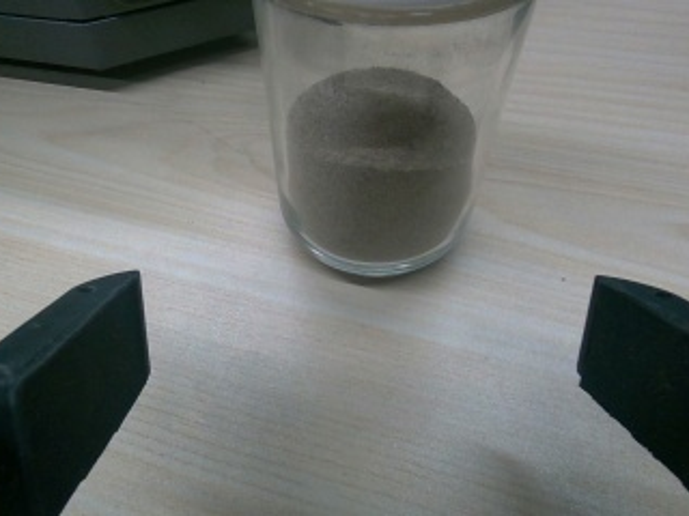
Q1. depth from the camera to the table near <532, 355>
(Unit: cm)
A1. It's 13.0 cm away.

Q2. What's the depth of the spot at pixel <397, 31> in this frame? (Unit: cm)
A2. That's 9.1 cm.

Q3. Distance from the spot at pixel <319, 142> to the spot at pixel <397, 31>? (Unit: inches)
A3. Roughly 1.3 in.

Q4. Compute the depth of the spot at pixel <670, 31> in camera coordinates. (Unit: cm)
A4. About 25.0 cm.

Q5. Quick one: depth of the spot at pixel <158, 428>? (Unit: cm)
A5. Roughly 11.5 cm from the viewpoint.

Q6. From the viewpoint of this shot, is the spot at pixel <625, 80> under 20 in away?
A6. yes

